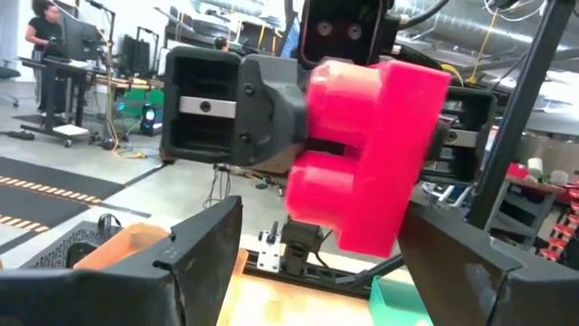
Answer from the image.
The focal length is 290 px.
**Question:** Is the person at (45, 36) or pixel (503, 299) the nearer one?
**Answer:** Pixel (503, 299)

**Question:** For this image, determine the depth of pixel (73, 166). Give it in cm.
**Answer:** 307.1 cm

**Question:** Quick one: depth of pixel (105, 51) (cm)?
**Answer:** 376.7 cm

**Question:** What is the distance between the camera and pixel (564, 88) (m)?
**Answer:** 4.143 m

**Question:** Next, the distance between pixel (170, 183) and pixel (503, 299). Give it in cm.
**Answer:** 353.6 cm

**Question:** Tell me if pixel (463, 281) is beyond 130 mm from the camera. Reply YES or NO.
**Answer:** NO

